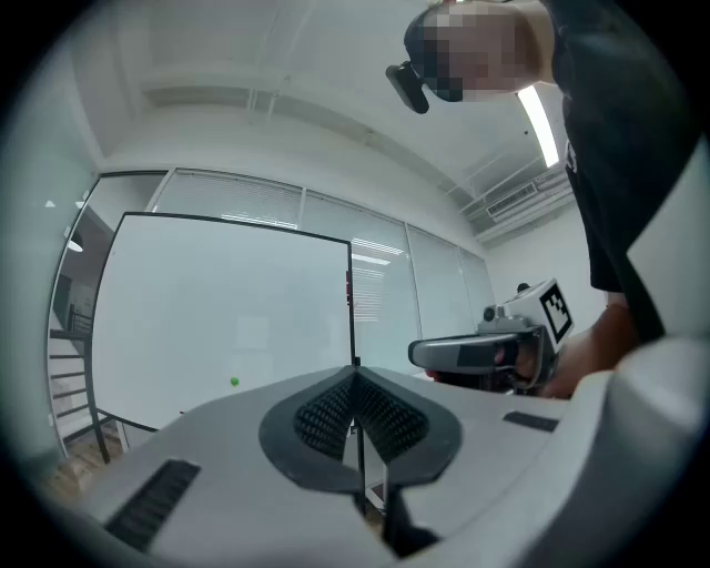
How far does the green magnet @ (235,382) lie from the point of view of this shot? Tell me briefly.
The green magnet @ (235,382) is at a depth of 0.48 m.

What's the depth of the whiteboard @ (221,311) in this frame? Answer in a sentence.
Looking through the camera, the whiteboard @ (221,311) is about 0.52 m away.

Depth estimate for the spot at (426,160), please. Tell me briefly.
The scene depth at the spot at (426,160) is 1.95 m.

